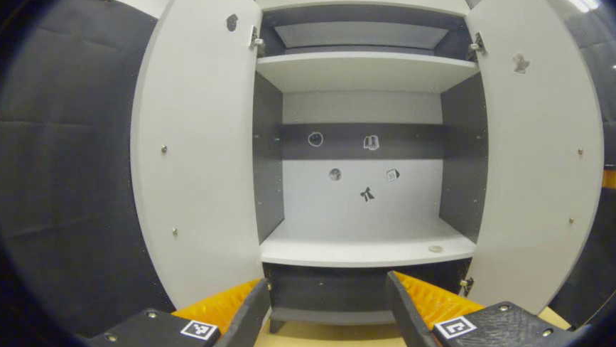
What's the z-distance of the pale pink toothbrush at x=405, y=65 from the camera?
not in view

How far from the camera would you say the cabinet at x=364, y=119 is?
26.0 in

